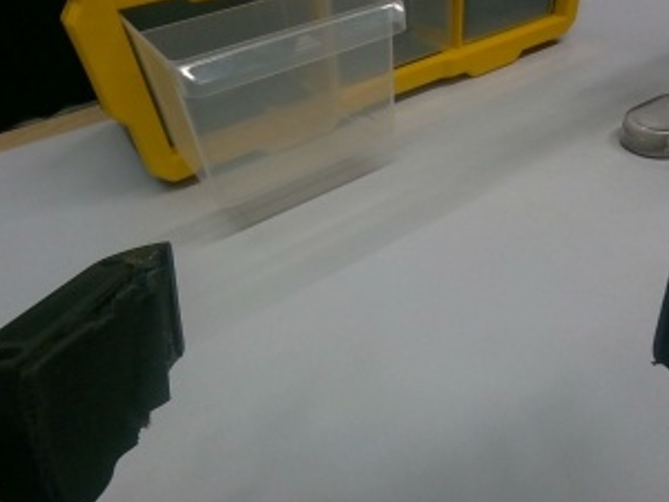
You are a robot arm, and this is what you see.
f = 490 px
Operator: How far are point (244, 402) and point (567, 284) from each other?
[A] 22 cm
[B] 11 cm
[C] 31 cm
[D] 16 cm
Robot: [D] 16 cm
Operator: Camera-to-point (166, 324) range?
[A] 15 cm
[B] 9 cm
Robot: [B] 9 cm
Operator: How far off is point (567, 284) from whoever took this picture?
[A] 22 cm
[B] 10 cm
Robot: [A] 22 cm
